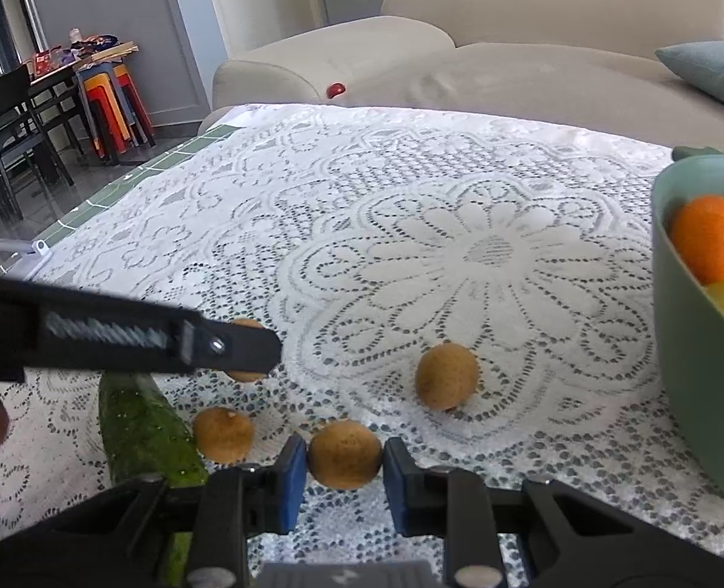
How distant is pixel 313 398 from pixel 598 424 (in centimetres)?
12.8

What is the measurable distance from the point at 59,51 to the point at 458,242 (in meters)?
3.483

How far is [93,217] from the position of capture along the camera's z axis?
0.477 meters

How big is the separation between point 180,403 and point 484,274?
179 mm

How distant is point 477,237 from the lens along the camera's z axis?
28.5 cm

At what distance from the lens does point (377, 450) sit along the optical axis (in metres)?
0.125

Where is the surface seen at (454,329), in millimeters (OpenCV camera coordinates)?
(46, 17, 222)

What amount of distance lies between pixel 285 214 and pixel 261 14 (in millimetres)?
2624

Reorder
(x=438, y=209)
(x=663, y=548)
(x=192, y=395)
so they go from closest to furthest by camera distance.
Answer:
(x=663, y=548) < (x=192, y=395) < (x=438, y=209)

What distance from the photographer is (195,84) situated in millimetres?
2149

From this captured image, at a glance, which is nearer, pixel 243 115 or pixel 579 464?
pixel 579 464

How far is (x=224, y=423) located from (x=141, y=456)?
0.040m

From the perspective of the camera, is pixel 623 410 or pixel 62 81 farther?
pixel 62 81

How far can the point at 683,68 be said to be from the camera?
0.513 m

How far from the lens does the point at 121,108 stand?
7.323 ft

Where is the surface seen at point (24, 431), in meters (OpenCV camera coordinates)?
(-0.208, 0.079, 0.215)

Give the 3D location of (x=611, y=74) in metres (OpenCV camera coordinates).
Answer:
(0.398, -0.362, 0.590)

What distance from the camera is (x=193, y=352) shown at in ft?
0.366

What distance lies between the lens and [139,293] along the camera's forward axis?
30.6cm

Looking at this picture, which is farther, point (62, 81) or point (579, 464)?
point (62, 81)

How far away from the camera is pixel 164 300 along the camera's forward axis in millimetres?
292

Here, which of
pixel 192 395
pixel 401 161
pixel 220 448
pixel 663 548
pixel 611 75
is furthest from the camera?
pixel 611 75

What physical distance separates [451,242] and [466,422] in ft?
0.446
